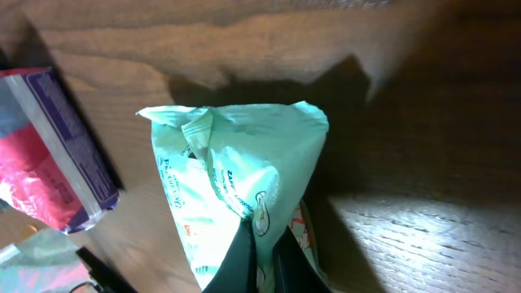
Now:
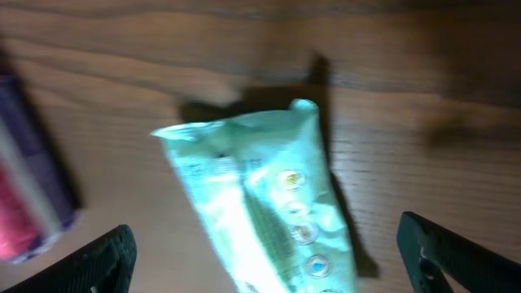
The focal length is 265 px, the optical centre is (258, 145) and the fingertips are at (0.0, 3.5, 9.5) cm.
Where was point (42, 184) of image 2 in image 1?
[80, 166]
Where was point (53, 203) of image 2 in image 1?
[91, 184]
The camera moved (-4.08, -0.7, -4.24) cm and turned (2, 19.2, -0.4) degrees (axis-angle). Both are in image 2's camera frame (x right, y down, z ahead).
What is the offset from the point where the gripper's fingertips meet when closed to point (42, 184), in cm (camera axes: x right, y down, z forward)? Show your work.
Same point in image 1: (80, 166)
Lens distortion: small
Without the rotation = (80, 166) rotated by (-2, -19.2, 0.4) degrees = (-96, 183)
Disparity in x = -96 - 42 = -138 px
Pixels from centre = -96 - 258 = -354 px
Depth = (focal length * move right - pixels from centre * move ahead) / disparity = (265 * (-4.08) - (-354) * (-4.24)) / (-138) = (-1081.2 - 1500.96) / (-138) = -2582.16 / (-138) = 18.7 cm
Right of the camera ≈ -15.4 cm
Down from the camera ≈ 2.8 cm
From the fingertips = (right, down, depth) - fingertips = (-15.4, 2.8, 18.7) - (0.0, 3.5, 9.5) = (-15.4, -0.7, 9.2) cm
Between the fingers? no
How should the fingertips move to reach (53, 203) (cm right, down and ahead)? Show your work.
Same point in image 1: (91, 184)
Lens distortion: small
Without the rotation = (91, 184) rotated by (-2, -19.2, 0.4) degrees = (-77, 207)
Disparity in x = -77 - 53 = -130 px
Pixels from centre = -77 - 258 = -335 px
Depth = (focal length * move right - pixels from centre * move ahead) / disparity = (265 * (-4.08) - (-335) * (-4.24)) / (-130) = (-1081.2 - 1420.4) / (-130) = -2501.6 / (-130) = 19.2 cm
Right of the camera = (x - centre x) * depth / focal length = (53 - 258) * 19.2 / 265 = -14.9 cm
Down from the camera = (y - centre y) * depth / focal length = (203 - 145) * 19.2 / 265 = 4.2 cm
From the fingertips = (right, down, depth) - fingertips = (-14.9, 4.2, 19.2) - (0.0, 3.5, 9.5) = (-14.9, 0.7, 9.7) cm
Between the fingers? no
